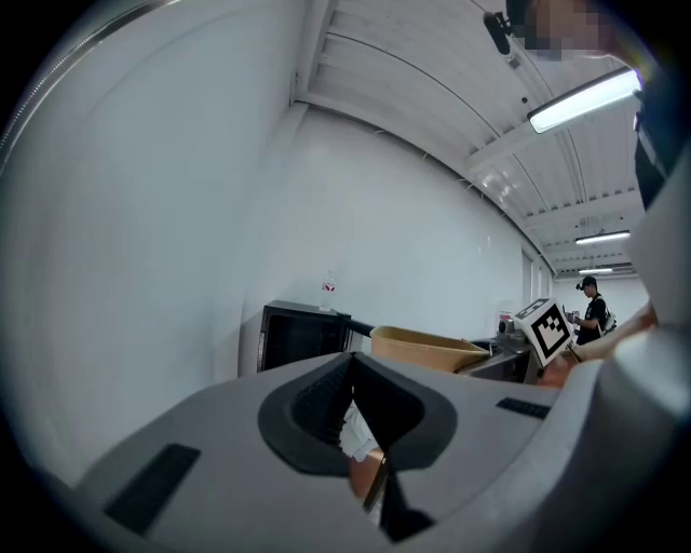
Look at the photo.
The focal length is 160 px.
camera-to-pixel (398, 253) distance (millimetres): 1277
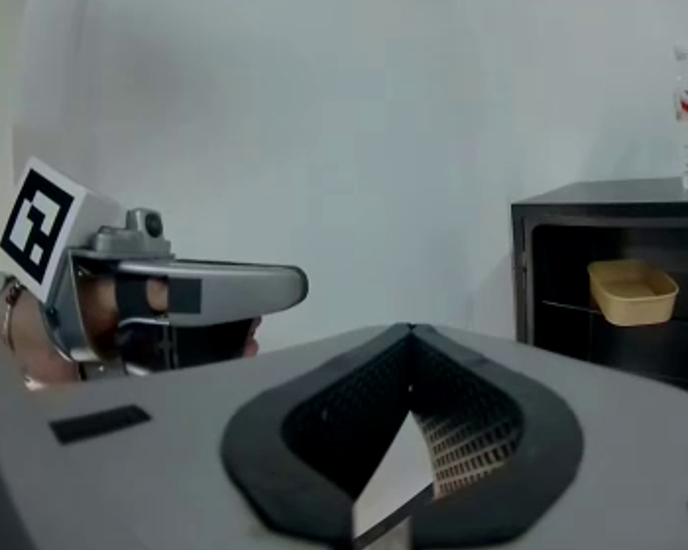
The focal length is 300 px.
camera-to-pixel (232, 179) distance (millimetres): 526
